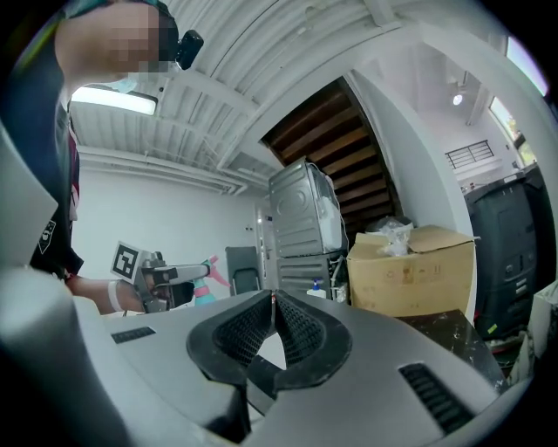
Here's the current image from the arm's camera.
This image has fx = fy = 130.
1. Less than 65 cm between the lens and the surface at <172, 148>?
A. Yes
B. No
B.
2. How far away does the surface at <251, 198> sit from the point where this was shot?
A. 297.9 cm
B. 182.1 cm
A.
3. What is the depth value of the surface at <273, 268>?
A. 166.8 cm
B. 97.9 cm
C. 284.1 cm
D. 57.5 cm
C.
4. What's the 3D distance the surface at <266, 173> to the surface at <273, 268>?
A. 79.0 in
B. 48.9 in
A.
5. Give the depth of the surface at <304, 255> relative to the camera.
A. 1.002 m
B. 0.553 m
A.
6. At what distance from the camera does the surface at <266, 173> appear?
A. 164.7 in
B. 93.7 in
B.
